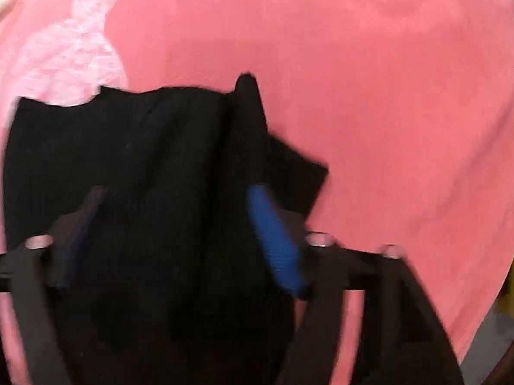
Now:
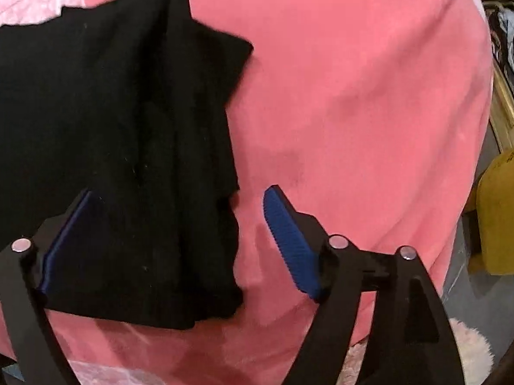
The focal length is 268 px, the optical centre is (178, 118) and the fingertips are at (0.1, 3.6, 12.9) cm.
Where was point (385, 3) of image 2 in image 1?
[467, 86]
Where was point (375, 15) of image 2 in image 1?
[459, 105]
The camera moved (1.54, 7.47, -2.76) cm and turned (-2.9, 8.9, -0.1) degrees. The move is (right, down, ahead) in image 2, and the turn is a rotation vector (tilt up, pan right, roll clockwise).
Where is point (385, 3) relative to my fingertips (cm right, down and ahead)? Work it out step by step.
Same point in image 1: (467, 86)
Lens distortion: too large to triangulate
Depth ≈ 16.9 cm
Right of the camera ≈ 18.6 cm
Down from the camera ≈ -10.3 cm
Offset = (right, down, depth) - fingertips = (18.6, -10.3, 16.9) - (0.1, 3.6, 12.9) = (18.5, -13.9, 4.0) cm
Between the fingers? no
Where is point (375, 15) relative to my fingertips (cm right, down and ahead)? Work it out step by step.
Same point in image 1: (459, 105)
Lens distortion: too large to triangulate
Depth ≈ 17.2 cm
Right of the camera ≈ 17.0 cm
Down from the camera ≈ -8.9 cm
Offset = (right, down, depth) - fingertips = (17.0, -8.9, 17.2) - (0.1, 3.6, 12.9) = (16.9, -12.5, 4.3) cm
Between the fingers? no
